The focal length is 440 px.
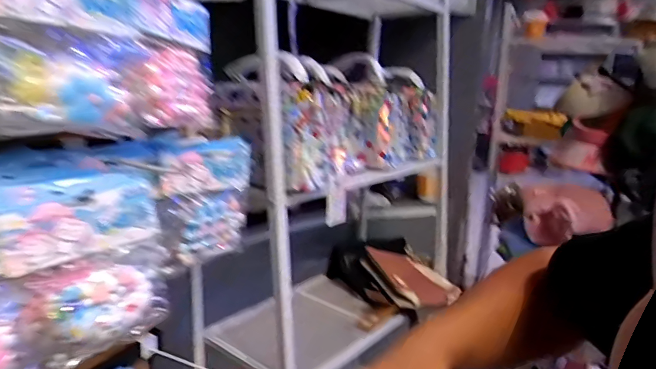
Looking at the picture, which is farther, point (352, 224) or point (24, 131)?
point (352, 224)

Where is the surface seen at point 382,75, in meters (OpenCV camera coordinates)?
(0.126, -0.250, 1.014)

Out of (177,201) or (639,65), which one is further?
(639,65)

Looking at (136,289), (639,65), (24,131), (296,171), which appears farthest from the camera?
(639,65)

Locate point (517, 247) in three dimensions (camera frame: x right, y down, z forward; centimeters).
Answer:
(55.8, 18.4, 130.0)

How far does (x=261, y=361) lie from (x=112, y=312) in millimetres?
469

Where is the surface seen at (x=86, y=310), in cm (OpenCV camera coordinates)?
(-22.0, 11.5, 40.1)

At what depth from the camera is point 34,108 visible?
1.240 ft

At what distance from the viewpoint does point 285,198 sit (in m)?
0.697

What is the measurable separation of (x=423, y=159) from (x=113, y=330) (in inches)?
30.56

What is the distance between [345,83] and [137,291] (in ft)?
1.861

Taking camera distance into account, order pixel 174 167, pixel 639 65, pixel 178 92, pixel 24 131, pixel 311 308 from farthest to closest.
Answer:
pixel 639 65 → pixel 311 308 → pixel 174 167 → pixel 178 92 → pixel 24 131

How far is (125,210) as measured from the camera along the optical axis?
17.01 inches

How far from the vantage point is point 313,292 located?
110.3 cm

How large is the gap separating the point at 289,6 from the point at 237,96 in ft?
1.188

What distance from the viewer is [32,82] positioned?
1.225 feet

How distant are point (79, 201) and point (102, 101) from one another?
0.312 feet

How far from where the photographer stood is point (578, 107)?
128.6 centimetres

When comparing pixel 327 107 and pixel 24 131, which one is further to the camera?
pixel 327 107

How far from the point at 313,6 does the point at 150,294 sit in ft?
2.541

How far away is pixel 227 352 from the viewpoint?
0.869m

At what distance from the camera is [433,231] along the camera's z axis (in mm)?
1344

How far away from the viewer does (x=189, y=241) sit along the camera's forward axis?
1.958 ft
